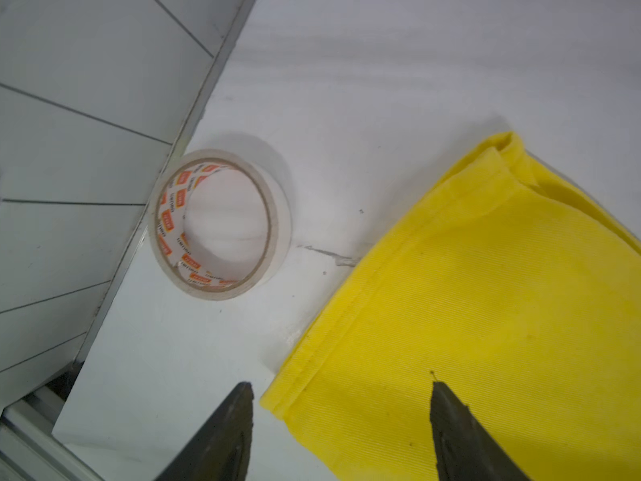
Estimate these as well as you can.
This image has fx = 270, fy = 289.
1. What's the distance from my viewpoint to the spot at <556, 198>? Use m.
around 0.152 meters
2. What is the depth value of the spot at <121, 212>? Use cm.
around 21.5 centimeters
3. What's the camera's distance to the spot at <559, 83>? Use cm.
around 14.6 centimeters
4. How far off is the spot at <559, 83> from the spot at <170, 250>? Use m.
around 0.253 meters
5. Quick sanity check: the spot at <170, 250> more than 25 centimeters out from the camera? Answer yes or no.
no
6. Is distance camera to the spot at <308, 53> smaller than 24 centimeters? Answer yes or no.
yes
